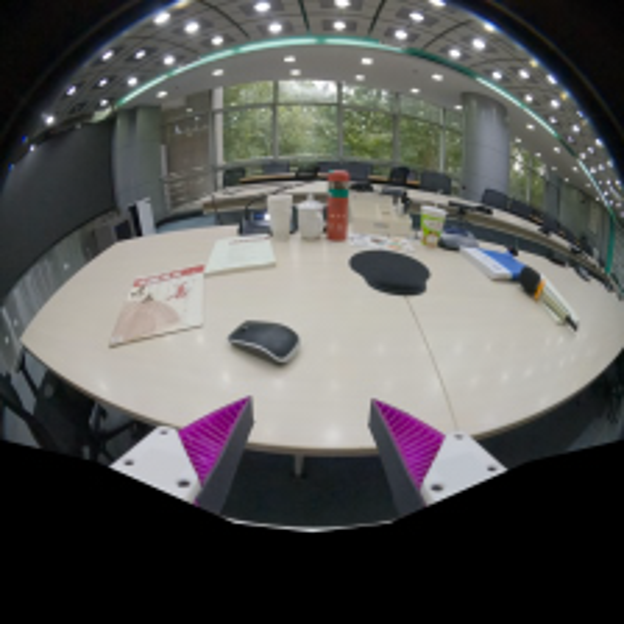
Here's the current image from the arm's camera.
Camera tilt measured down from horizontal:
36°
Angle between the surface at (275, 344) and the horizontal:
7°
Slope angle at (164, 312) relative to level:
0°
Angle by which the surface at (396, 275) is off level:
7°
